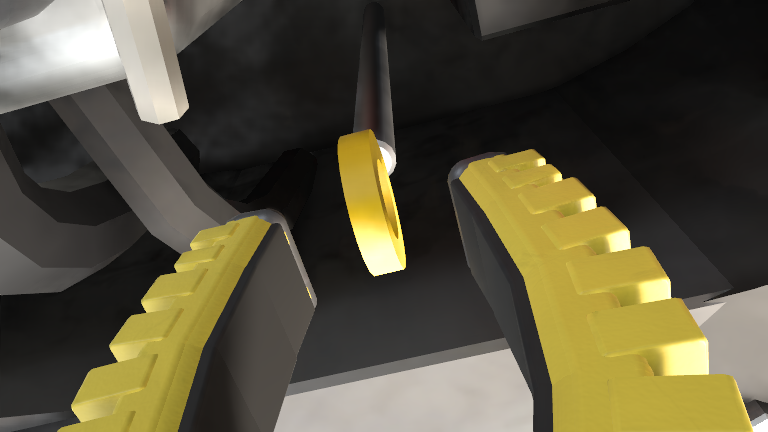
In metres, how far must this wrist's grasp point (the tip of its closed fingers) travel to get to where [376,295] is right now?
0.137

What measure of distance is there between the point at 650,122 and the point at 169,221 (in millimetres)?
258

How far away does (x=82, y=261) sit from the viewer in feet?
0.774

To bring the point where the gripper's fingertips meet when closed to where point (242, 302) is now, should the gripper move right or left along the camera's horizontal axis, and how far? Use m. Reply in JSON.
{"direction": "left", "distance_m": 0.025}

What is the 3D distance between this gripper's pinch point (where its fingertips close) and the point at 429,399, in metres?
0.119

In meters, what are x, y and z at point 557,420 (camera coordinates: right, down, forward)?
(0.020, 0.024, 0.070)

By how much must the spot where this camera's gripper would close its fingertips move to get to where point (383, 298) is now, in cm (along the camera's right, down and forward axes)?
(0.1, 2.9, 13.1)

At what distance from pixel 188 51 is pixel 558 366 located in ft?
1.333

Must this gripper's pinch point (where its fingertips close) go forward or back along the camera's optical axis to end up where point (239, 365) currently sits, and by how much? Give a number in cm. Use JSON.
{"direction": "back", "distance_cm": 3.3}

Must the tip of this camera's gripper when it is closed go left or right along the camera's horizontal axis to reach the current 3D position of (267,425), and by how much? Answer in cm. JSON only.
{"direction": "left", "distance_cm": 2.1}

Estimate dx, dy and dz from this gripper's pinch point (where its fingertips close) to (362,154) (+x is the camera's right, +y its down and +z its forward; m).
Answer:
(-0.004, -0.022, 0.006)

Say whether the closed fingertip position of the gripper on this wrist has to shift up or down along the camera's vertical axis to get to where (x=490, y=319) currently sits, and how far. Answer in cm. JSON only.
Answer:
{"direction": "down", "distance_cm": 3.3}

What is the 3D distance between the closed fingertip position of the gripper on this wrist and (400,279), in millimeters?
142

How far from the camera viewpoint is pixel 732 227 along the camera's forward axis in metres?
0.244

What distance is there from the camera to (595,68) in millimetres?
431

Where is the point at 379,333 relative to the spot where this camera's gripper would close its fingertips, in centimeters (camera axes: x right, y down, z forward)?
(-0.1, 4.1, 11.0)

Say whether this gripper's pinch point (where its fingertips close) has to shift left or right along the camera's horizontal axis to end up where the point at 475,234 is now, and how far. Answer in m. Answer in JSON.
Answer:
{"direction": "right", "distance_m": 0.019}

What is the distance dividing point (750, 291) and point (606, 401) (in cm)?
18.1

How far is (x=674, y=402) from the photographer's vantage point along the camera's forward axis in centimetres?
6.5

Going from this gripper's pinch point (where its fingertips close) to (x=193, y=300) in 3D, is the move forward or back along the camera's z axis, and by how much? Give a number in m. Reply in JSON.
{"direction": "back", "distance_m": 0.029}
